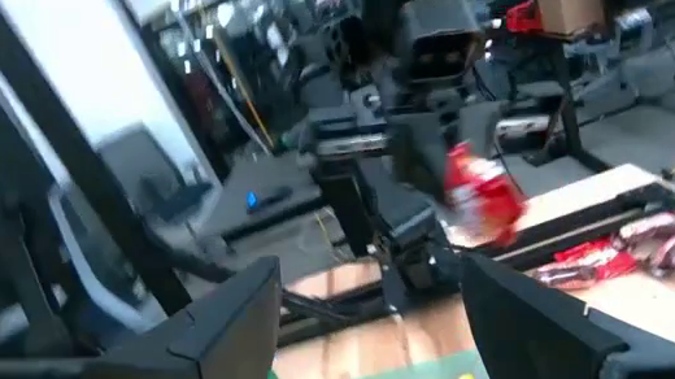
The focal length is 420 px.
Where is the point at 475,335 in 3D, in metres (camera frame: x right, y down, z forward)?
(0.032, 0.034, 0.097)

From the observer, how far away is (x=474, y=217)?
0.239 metres

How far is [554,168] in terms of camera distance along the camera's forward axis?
246.0 cm

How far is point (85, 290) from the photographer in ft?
5.252

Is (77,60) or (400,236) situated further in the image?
(77,60)

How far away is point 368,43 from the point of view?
0.344 m

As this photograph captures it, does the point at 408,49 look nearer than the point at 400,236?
Yes

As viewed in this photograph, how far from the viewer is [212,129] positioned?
12.118 feet

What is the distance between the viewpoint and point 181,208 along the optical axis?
3.168 m

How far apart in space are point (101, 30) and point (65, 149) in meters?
3.242

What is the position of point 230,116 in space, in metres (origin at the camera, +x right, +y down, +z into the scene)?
(-0.924, -0.633, 3.653)

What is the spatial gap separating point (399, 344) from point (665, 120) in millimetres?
2721

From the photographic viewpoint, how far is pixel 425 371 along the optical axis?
1.523 feet

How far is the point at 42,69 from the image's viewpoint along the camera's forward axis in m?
0.520

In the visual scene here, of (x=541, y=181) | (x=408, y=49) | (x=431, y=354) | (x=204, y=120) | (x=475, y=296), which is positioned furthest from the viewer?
(x=204, y=120)

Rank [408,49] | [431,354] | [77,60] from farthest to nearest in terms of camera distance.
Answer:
[77,60], [431,354], [408,49]

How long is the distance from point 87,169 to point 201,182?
2.988 metres

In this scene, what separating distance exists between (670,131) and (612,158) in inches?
14.25

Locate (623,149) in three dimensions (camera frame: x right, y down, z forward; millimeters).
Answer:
(1619, -223, 2365)

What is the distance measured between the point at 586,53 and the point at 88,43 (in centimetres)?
368.5

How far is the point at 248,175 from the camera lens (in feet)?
4.820

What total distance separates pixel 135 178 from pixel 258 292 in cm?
355.7

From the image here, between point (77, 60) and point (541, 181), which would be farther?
point (77, 60)
